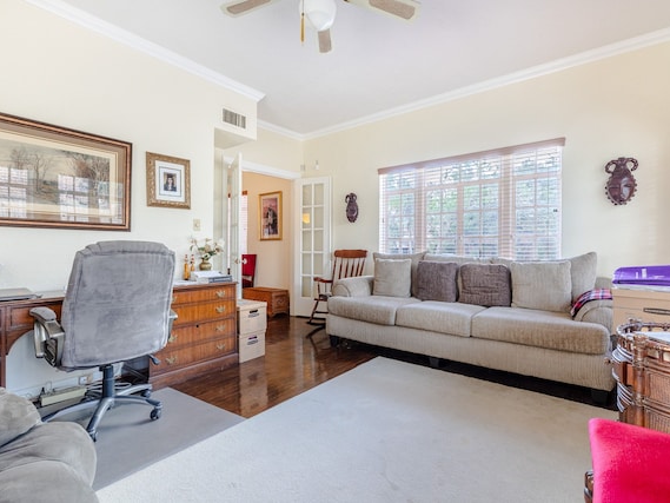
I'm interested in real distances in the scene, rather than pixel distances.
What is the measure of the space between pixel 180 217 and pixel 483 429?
3.04 meters

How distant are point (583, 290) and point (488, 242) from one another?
1060 mm

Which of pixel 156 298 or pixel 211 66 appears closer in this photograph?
pixel 156 298

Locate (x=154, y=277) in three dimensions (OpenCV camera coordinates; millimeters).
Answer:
(-1092, 157, 2065)

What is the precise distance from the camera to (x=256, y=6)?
2.12 m

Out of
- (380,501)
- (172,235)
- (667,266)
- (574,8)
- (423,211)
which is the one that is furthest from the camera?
(423,211)

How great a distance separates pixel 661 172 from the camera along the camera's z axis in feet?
9.48

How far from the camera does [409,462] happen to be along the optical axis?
1.68 metres

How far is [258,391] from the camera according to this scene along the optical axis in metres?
2.56

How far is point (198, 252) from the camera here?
342 centimetres

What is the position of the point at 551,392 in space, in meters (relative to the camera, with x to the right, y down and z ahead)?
(1.62, 1.05, 2.51)

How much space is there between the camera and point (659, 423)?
899mm

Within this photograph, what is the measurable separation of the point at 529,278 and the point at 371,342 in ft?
5.29

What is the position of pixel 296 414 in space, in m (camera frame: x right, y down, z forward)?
(-0.25, 1.05, 2.18)

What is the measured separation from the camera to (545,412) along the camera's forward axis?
2187 millimetres

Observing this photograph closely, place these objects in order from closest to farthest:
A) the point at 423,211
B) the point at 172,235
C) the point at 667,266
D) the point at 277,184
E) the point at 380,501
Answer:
the point at 380,501 < the point at 667,266 < the point at 172,235 < the point at 423,211 < the point at 277,184

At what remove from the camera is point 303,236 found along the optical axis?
547 cm

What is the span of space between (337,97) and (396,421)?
11.6 ft

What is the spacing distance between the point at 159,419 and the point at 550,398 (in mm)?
2652

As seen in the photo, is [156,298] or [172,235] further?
[172,235]

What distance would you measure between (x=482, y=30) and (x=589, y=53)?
1214mm

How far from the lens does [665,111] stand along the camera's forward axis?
2.86 m

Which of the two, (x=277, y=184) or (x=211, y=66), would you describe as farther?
(x=277, y=184)
